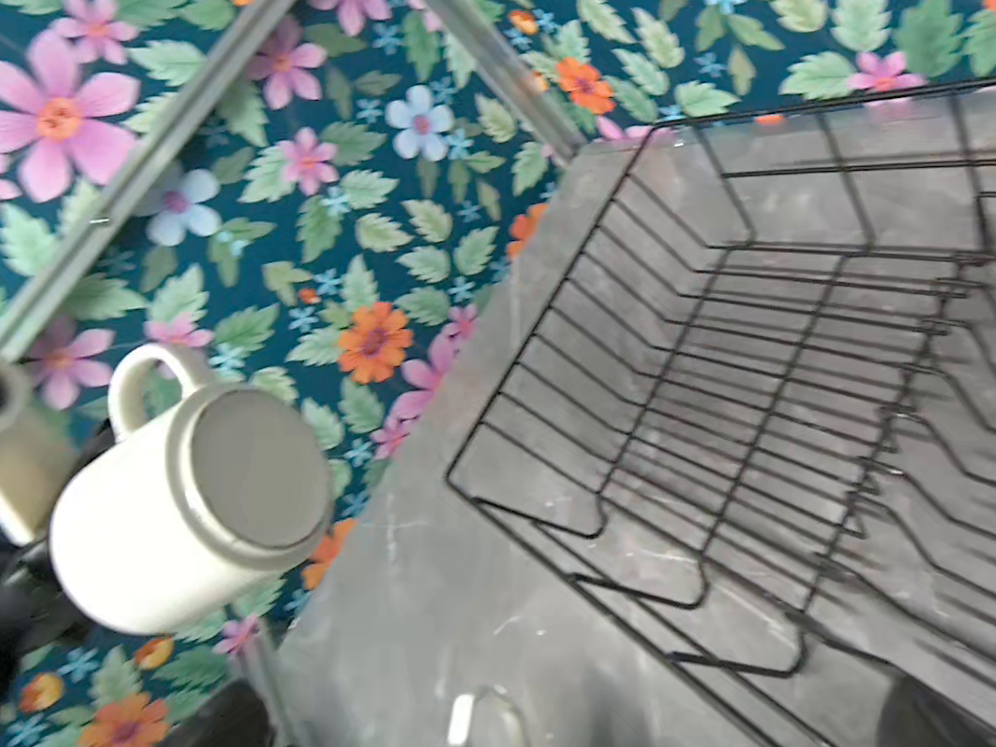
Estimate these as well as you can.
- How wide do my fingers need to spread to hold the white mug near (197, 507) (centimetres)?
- Roughly 10cm
